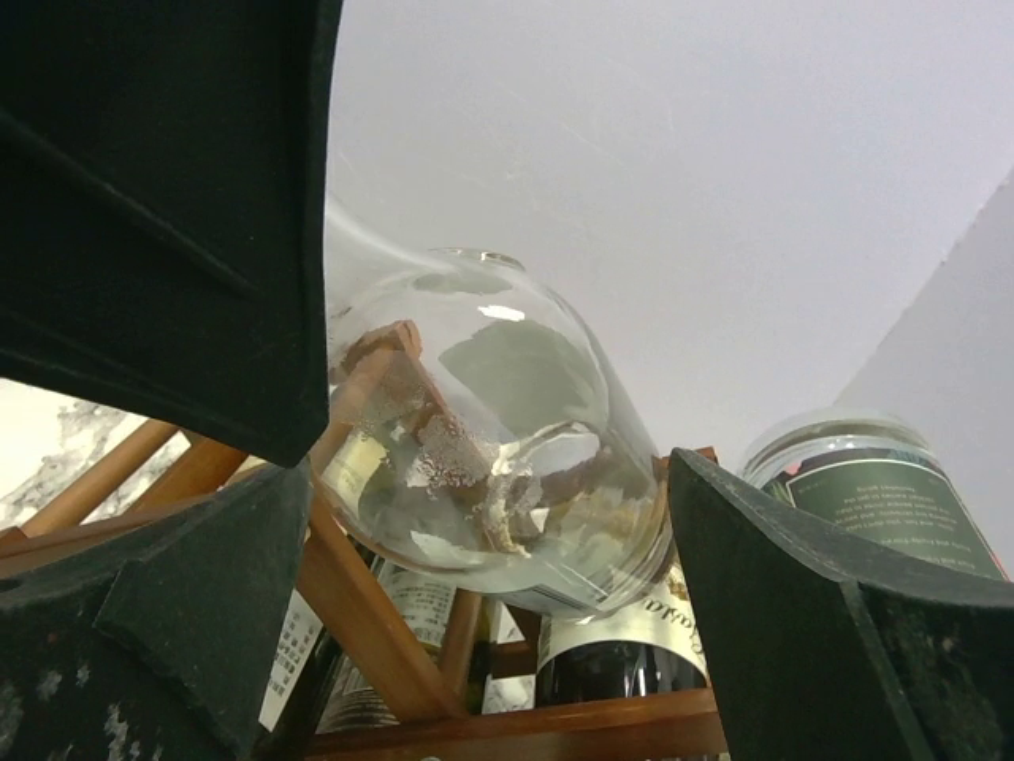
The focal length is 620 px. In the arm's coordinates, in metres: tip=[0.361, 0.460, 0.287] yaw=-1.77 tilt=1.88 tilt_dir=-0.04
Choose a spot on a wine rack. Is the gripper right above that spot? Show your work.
Wine rack: at (674, 725)
Spot straight below the gripper: (440, 550)
Gap right in the picture ≈ 0.085 m
Gap up in the picture ≈ -0.011 m
Picture right, in the arm's axes = (cos(yaw), sin(yaw)) = (cos(-1.77), sin(-1.77)) = (-0.198, -0.980)
Picture up, in the arm's axes = (-sin(yaw), cos(yaw)) = (0.980, -0.198)
Move = gap right × picture right + gap up × picture up = 0.085 × (-0.198, -0.980) + (-0.011) × (0.980, -0.198) = (-0.028, -0.081) m
New position = tip + move = (0.361, 0.460) + (-0.028, -0.081) = (0.333, 0.379) m
Length of the move = √((-0.028)² + (-0.081)²) = 0.086 m
Lined up (within 0.02 m)? 0.086 ≥ 0.02, so no
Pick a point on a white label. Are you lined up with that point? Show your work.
White label: at (301, 630)
Spot straight below the gripper: (440, 550)
Gap right in the picture ≈ -0.024 m
Gap up in the picture ≈ 0.011 m (measured in the arm's xy plane; from this camera angle, the point appears below the landing spot)
Picture right, in the arm's axes = (cos(yaw), sin(yaw)) = (cos(-1.77), sin(-1.77)) = (-0.198, -0.980)
Picture up, in the arm's axes = (-sin(yaw), cos(yaw)) = (0.980, -0.198)
Move = gap right × picture right + gap up × picture up = -0.024 × (-0.198, -0.980) + 0.011 × (0.980, -0.198) = (0.016, 0.021) m
New position = tip + move = (0.361, 0.460) + (0.016, 0.021) = (0.377, 0.481) m
Length of the move = √(0.016² + 0.021²) = 0.026 m
Lined up (within 0.02 m)? 0.026 ≥ 0.02, so no
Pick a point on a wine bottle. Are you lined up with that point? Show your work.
Wine bottle: at (639, 650)
Spot straight below the gripper: (440, 550)
Gap right in the picture ≈ 0.103 m
Gap up in the picture ≈ 0.041 m (measured in the arm's xy plane; from this camera angle, the point appears below the landing spot)
Picture right, in the arm's axes = (cos(yaw), sin(yaw)) = (cos(-1.77), sin(-1.77)) = (-0.198, -0.980)
Picture up, in the arm's axes = (-sin(yaw), cos(yaw)) = (0.980, -0.198)
Move = gap right × picture right + gap up × picture up = 0.103 × (-0.198, -0.980) + 0.041 × (0.980, -0.198) = (0.020, -0.109) m
New position = tip + move = (0.361, 0.460) + (0.020, -0.109) = (0.381, 0.351) m
Length of the move = √(0.020² + (-0.109)²) = 0.111 m
Lined up (within 0.02 m)? 0.111 ≥ 0.02, so no
